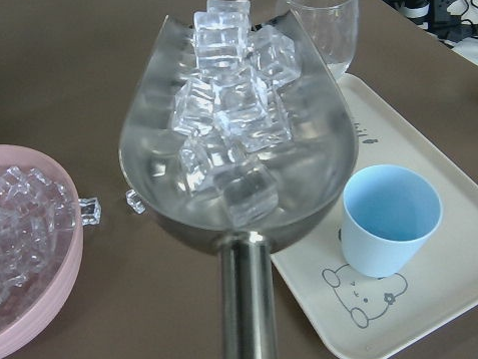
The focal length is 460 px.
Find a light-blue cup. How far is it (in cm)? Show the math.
Location: (392, 206)
Opposite edges: (345, 257), (419, 174)
Apparent span = sqrt((419 - 345)^2 + (257 - 174)^2) = 111 px
Physical span: about 9.7 cm
Distance from the camera = focal length * physical span / apparent span = 460 * 9.7 / 111 = 40.2 cm
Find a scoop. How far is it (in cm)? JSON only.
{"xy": [312, 168], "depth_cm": 16.8}
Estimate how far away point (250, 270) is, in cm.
14.2
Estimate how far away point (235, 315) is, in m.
0.137
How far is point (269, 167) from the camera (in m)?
0.171
